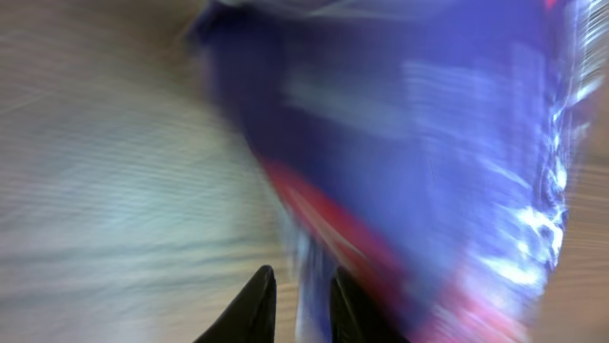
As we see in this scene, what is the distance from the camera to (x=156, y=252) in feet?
0.474

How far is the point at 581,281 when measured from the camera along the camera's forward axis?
318 mm

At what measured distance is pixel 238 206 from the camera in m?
0.148

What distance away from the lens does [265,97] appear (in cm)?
13.0

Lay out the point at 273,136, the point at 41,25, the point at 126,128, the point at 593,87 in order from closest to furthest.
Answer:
the point at 41,25
the point at 126,128
the point at 273,136
the point at 593,87

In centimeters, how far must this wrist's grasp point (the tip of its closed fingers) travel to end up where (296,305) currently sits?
10.8

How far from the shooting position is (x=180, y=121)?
0.122m

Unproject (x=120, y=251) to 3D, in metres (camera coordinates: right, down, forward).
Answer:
(-0.082, 0.036, 0.138)

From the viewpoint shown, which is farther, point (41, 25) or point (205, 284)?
point (205, 284)

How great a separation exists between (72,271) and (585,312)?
0.505 meters

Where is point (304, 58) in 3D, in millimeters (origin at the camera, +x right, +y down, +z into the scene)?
(1, -47, 129)

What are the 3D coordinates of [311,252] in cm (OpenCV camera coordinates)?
(0.6, 4.7, 17.6)

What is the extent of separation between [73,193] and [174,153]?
42 millimetres

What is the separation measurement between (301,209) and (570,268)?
30.1cm

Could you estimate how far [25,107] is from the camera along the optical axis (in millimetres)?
104

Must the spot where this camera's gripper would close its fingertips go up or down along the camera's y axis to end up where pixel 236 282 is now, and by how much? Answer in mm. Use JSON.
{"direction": "down", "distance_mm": 26}

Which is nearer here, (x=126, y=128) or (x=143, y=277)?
(x=126, y=128)

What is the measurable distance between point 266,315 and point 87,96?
0.097 m

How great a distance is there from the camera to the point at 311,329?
0.673 ft

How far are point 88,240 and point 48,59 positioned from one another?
7.4 centimetres

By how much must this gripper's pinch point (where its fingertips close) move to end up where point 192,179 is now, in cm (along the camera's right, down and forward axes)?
(-4.7, -3.1, 4.0)

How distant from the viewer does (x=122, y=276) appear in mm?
145

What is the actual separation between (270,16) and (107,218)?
0.107m

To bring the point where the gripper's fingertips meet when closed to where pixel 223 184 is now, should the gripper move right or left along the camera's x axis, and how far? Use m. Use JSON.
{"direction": "left", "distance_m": 0.035}

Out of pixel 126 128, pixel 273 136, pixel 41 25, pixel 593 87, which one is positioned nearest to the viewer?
pixel 41 25

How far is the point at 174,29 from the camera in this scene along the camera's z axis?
0.108 meters

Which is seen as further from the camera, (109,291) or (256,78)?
(109,291)
